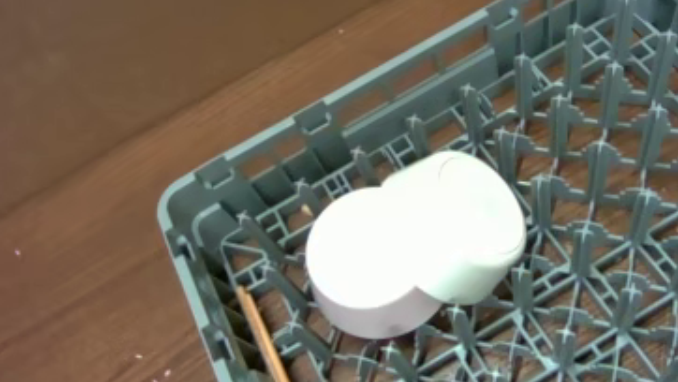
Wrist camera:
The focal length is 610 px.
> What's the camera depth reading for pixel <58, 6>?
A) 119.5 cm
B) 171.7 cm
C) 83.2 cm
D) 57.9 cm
D
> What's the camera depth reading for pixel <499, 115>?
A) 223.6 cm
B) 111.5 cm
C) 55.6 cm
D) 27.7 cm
C
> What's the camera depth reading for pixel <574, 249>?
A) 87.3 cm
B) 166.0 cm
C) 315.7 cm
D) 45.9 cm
D
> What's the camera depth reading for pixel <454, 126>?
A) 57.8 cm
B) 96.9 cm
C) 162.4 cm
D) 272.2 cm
A
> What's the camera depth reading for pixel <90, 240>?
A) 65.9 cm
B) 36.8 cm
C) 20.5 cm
A
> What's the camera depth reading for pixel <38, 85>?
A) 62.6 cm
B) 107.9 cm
A
